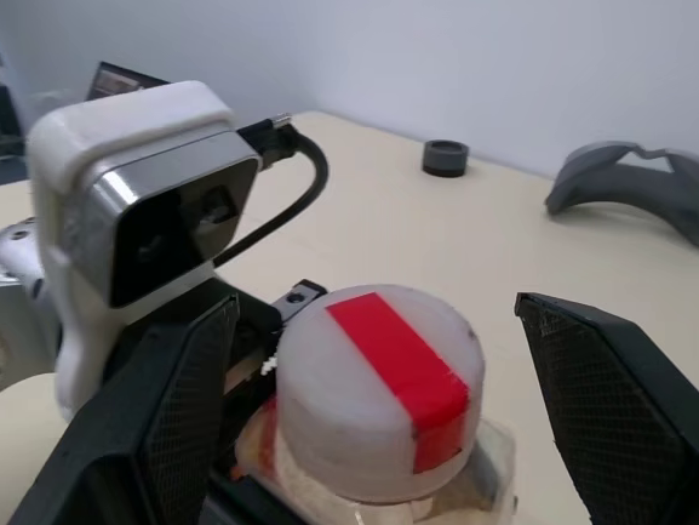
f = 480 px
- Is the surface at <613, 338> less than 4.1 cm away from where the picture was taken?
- No
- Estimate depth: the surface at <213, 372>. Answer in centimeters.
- Depth: 8.4 cm.
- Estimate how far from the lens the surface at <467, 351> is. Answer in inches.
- About 3.7 in.
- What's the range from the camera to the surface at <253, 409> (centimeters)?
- Around 13.2 cm.
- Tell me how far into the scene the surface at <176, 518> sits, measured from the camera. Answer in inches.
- Its depth is about 2.6 in.
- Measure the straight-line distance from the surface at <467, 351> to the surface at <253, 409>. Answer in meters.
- I get 0.067 m.
